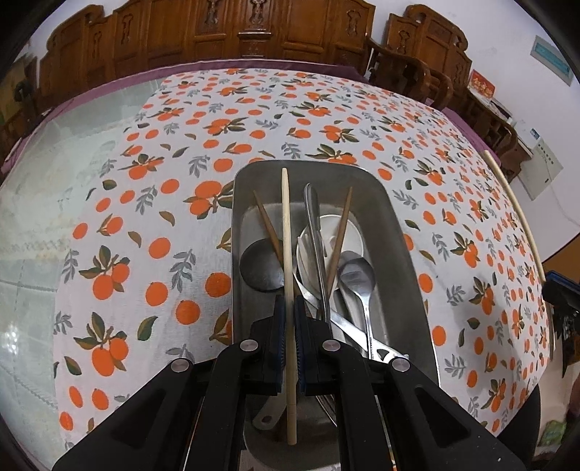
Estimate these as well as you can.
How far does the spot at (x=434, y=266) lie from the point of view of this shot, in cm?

20.9cm

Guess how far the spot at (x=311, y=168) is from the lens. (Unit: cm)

17.5cm

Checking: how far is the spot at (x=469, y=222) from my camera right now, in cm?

26.0cm

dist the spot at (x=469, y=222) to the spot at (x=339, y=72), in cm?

94.2cm

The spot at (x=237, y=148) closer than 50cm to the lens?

yes

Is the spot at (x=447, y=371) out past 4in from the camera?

yes

